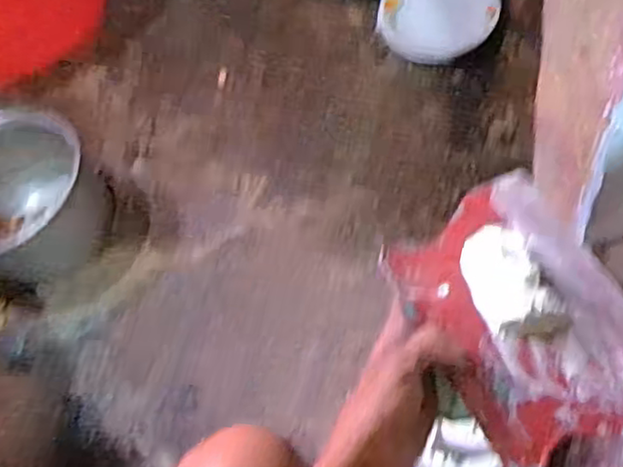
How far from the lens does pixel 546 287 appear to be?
443 millimetres

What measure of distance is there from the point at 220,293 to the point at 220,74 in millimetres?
431

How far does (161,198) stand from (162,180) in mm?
31

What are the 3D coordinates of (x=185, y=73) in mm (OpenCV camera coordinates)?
(-230, -302, 1346)

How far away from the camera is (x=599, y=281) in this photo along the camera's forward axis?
0.464 metres

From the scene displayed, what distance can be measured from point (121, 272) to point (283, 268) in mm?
243

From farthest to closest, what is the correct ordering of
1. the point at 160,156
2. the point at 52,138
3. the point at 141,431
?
the point at 160,156 → the point at 52,138 → the point at 141,431

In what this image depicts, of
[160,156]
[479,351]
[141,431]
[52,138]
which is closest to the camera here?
[479,351]

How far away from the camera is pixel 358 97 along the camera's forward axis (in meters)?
1.226

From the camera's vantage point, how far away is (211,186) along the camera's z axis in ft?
4.133

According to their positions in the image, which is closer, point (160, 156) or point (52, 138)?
point (52, 138)

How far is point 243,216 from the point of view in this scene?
112.9 cm

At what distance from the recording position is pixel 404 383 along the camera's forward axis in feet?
1.325

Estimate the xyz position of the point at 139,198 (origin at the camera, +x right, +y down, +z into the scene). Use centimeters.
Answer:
(-27.0, -5.9, 117.4)

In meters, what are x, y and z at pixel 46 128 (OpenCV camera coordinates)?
(-0.366, -0.150, 1.050)

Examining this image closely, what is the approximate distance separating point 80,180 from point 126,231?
0.104 meters

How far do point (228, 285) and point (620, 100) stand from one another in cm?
76.9

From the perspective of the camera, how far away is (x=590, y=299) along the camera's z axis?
17.85 inches

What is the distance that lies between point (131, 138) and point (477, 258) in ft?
2.770

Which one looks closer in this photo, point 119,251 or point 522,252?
point 522,252

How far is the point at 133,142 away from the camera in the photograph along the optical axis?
3.903 ft

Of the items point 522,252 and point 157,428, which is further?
point 157,428

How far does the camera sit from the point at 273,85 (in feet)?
4.159
